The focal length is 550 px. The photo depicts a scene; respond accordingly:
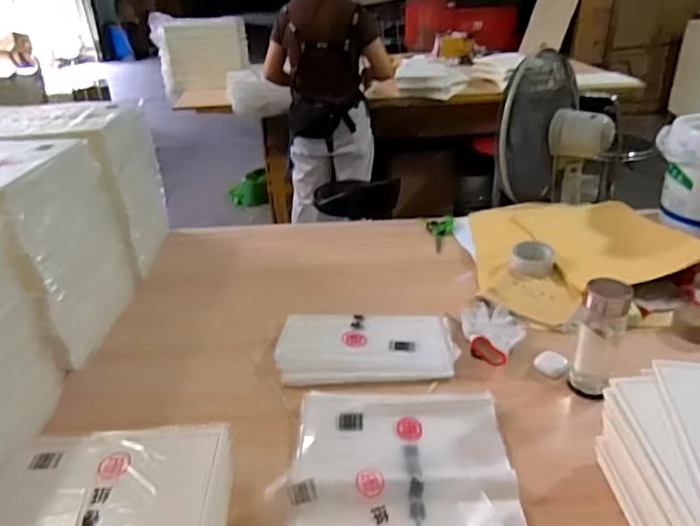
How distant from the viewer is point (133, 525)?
0.61 metres

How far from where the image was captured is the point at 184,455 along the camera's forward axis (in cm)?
68.2

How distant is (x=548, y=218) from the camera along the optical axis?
4.532 ft

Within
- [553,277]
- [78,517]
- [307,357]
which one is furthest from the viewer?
[553,277]

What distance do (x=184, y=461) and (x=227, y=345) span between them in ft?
1.18

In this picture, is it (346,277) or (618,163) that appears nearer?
(346,277)

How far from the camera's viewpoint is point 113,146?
1.15 metres

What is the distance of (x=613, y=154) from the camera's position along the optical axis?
101.29 inches

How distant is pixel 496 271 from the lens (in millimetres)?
1182

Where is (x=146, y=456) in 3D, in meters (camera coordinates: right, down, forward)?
(-0.252, 0.240, 0.686)

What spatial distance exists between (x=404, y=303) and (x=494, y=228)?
0.35 metres

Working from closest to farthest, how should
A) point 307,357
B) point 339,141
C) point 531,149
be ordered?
point 307,357 < point 531,149 < point 339,141

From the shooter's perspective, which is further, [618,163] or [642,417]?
[618,163]

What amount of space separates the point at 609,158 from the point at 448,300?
70.91 inches

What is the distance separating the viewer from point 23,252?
85.2cm

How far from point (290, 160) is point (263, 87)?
394mm

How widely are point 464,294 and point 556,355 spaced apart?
29.5 centimetres

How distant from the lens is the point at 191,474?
0.65m

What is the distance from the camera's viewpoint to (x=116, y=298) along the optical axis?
3.683 ft

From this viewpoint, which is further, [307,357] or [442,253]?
[442,253]

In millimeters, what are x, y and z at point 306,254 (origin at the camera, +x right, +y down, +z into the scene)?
(-102, -19, 1293)

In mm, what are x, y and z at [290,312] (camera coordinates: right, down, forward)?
(-119, 99, 1107)

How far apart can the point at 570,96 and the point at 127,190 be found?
1.21 metres
